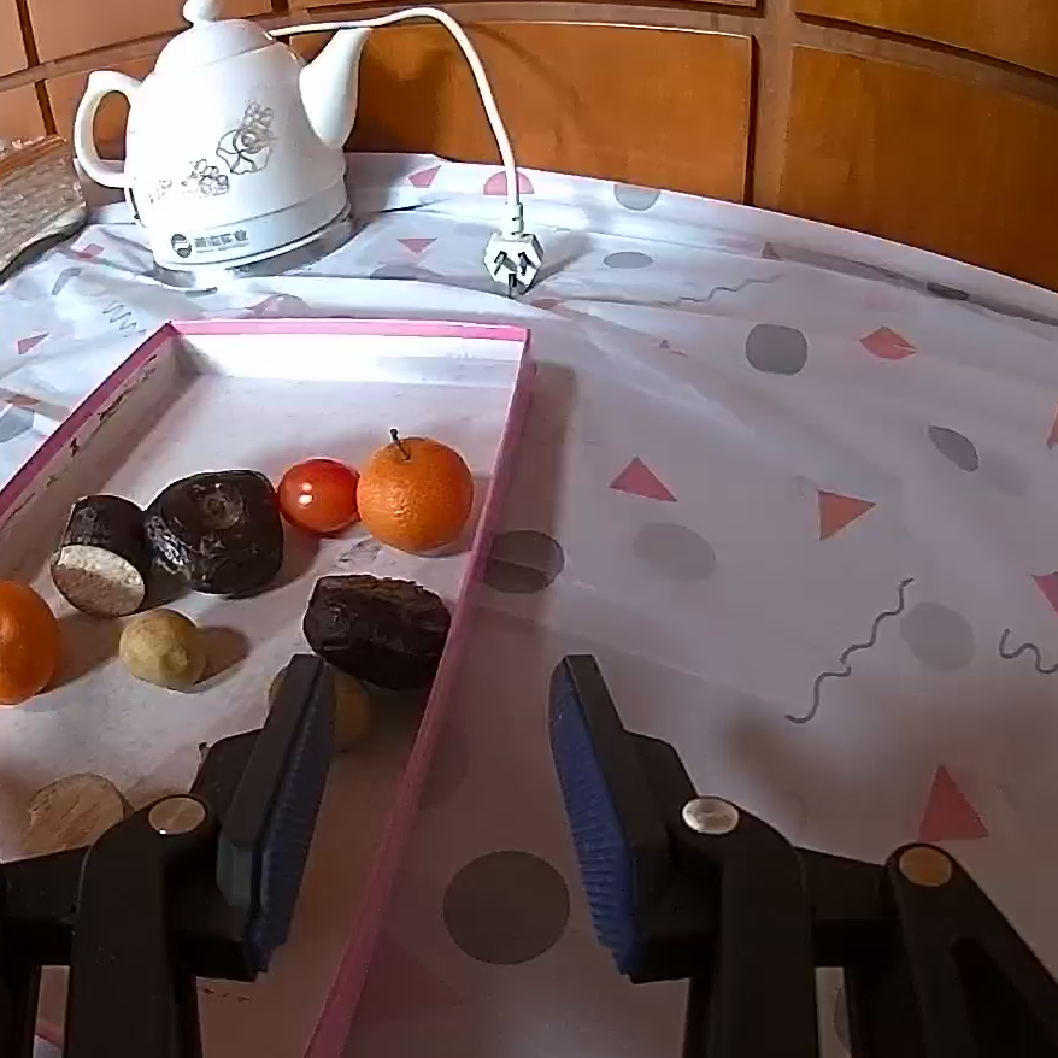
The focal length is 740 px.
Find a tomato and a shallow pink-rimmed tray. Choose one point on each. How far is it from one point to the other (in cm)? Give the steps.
Tomato: at (319, 491), depth ≈ 24.8 cm
Shallow pink-rimmed tray: at (212, 393), depth ≈ 34.6 cm
Offset in the image plane ≈ 8.3 cm
Depth offset = 34.6 - 24.8 = 9.8 cm
Straight-line distance = √(offset in the image plane² + depth offset²) = √(8.3² + 9.8²) = 12.8 cm
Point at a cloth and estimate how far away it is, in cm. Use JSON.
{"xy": [928, 546], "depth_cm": 24.0}
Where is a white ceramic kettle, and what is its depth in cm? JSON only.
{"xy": [231, 148], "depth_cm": 40.6}
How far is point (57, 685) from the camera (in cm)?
21.5
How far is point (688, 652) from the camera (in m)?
0.21
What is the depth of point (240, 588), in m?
0.24
